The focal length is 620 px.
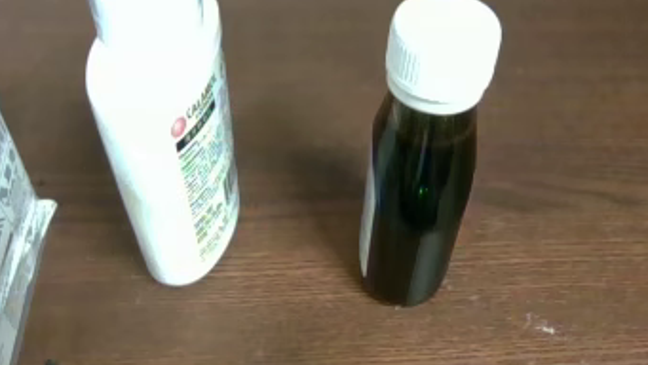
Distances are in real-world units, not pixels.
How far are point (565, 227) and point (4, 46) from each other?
0.297 meters

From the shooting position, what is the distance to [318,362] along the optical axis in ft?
0.720

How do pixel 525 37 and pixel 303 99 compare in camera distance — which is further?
pixel 525 37

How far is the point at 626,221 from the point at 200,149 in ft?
0.620

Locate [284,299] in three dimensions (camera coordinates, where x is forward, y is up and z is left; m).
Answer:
(0.237, -0.045, 0.015)

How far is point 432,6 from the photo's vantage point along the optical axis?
0.173m

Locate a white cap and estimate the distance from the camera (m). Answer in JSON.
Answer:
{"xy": [443, 52], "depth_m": 0.163}

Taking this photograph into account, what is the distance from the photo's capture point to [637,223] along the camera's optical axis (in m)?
0.266

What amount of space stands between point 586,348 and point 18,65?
30.2cm

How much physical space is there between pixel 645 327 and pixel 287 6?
25.6cm

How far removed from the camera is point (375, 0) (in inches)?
14.85

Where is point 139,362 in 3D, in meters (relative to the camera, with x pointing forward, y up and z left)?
(0.219, -0.064, 0.066)

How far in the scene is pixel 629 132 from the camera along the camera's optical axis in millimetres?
306

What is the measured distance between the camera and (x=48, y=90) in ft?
1.036

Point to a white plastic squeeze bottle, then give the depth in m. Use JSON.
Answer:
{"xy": [162, 122], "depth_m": 0.179}

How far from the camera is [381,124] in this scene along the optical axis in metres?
0.190

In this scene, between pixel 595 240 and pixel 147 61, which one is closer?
pixel 147 61

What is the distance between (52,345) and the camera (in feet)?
0.729

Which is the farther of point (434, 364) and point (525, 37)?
point (525, 37)
